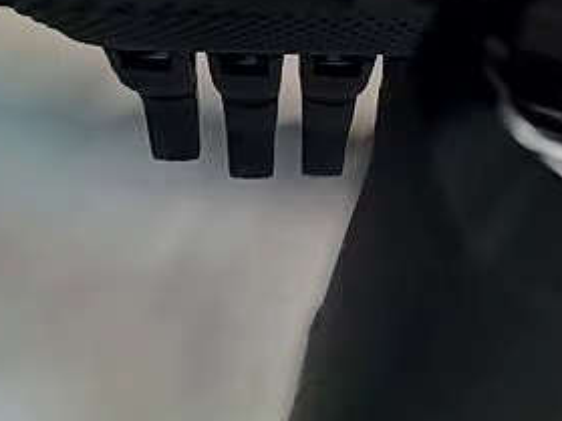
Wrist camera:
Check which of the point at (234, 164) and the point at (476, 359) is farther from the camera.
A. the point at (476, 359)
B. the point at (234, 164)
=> B.
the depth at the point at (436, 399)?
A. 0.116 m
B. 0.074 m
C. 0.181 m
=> B.
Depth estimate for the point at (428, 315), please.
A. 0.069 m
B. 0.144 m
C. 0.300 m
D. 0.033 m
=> A.
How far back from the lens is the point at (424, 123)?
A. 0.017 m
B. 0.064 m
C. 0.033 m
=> B.
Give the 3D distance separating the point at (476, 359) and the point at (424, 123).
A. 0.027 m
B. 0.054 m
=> A.
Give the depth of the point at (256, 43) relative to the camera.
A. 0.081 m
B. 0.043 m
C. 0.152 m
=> A.
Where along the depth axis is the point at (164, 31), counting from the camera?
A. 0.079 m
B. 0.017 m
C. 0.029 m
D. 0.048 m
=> A.
